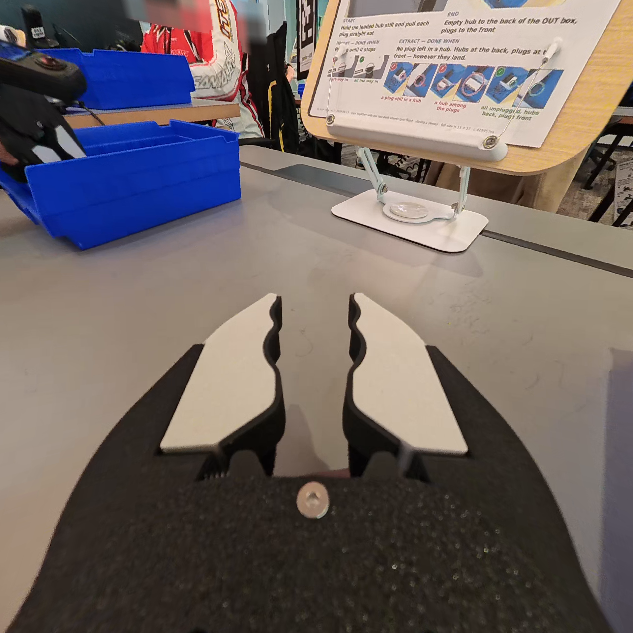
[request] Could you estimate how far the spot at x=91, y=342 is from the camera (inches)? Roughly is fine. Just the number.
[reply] 9
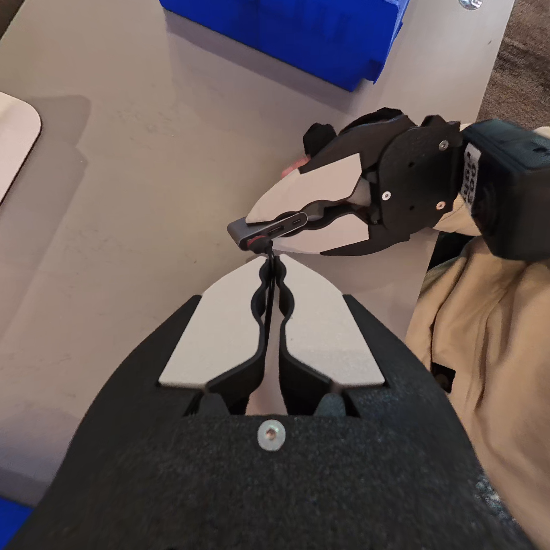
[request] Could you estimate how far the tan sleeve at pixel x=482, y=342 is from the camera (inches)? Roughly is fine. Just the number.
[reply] 13
